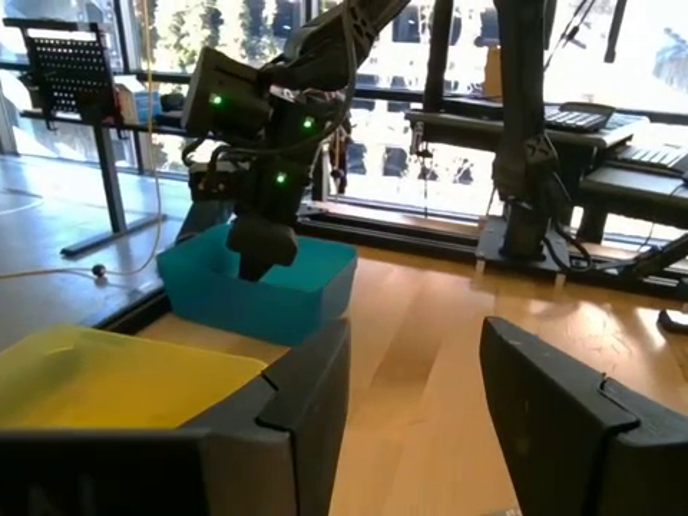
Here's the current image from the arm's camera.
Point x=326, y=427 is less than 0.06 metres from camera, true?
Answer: no
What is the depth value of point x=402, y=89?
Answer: 3.24 metres
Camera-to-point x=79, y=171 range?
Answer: 4.33 metres
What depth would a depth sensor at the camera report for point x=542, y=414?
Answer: 0.07 metres
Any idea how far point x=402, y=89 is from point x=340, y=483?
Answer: 3.24 metres
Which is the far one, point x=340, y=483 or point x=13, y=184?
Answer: point x=13, y=184
